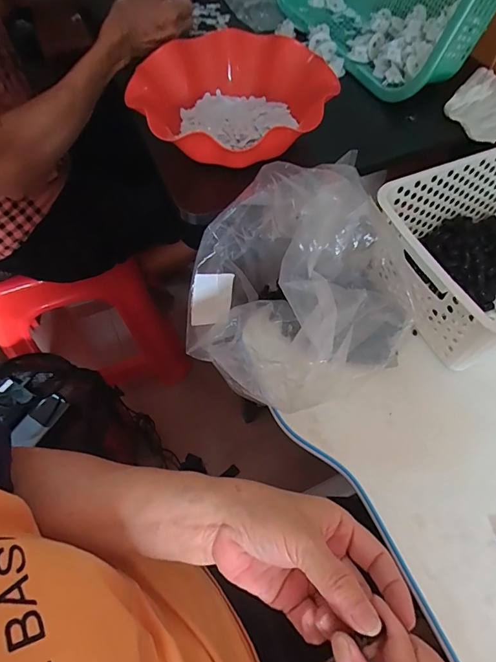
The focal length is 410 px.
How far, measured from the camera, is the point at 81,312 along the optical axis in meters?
1.278

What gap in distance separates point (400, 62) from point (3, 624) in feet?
2.340

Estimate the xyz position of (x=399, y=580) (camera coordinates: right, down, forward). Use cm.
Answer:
(9.5, 15.7, 25.9)

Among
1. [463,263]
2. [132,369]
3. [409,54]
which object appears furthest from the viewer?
[132,369]

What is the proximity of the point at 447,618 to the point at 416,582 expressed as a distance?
0.112 ft

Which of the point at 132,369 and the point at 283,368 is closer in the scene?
the point at 283,368

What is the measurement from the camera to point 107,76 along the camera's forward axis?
60.0 centimetres

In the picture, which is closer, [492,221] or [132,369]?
[492,221]

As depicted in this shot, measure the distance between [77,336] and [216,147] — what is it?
101.6 cm

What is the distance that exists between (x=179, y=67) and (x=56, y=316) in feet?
3.132

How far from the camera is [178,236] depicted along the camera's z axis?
2.602 ft

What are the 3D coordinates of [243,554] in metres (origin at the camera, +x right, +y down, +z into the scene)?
(-0.003, 0.145, 0.267)

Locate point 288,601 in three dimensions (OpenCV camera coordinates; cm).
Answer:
(2.7, 17.8, 27.0)

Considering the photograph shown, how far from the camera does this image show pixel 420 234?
0.550 meters

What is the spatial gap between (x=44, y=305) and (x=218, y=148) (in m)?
0.565

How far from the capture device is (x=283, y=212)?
15.67 inches

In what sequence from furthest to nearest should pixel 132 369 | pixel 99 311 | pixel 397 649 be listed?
pixel 99 311 → pixel 132 369 → pixel 397 649

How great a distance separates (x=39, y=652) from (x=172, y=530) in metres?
0.099

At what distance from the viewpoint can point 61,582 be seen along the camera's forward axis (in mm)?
232

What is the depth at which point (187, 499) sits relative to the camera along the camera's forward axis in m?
0.280

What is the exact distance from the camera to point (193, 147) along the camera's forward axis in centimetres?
43.6

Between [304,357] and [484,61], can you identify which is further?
[484,61]

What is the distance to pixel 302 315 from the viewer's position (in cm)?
36.3
